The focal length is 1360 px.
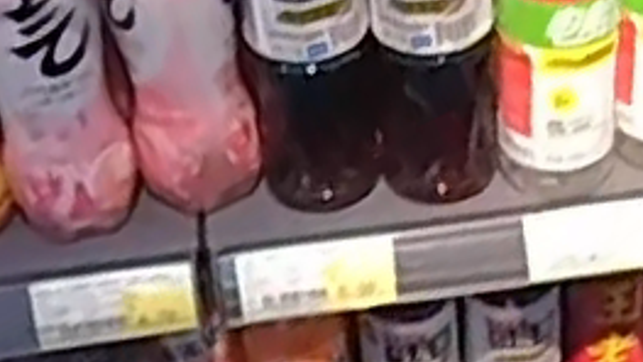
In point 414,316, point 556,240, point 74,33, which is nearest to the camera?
point 74,33

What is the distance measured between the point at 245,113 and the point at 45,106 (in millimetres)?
107

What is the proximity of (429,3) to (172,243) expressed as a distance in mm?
194

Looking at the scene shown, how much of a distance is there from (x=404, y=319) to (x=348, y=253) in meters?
0.112

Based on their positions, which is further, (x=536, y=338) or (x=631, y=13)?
(x=536, y=338)

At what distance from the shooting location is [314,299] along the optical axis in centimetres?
74.5

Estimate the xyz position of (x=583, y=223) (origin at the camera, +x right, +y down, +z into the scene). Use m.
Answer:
(0.143, 0.024, 0.736)

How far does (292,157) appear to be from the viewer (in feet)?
2.458

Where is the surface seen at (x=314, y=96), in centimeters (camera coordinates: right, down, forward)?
(-0.4, -4.6, 74.0)

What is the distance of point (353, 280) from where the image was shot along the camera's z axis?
741 mm

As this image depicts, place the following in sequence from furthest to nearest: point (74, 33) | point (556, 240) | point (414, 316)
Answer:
point (414, 316), point (556, 240), point (74, 33)

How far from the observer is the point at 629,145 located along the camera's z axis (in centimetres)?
76.2

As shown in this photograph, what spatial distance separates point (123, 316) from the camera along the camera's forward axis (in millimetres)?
743

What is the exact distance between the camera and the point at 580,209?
2.411 feet

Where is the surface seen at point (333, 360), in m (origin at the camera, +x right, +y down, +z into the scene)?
(0.008, 0.110, 0.841)

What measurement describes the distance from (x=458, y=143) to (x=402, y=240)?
0.062m

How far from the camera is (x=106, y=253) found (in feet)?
2.422

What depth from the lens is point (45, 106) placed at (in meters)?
0.686

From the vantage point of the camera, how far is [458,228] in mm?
745

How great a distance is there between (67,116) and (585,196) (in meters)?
0.275

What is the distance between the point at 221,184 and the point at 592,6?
0.224 m

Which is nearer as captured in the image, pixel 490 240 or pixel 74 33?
pixel 74 33

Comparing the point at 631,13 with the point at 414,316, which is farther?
the point at 414,316
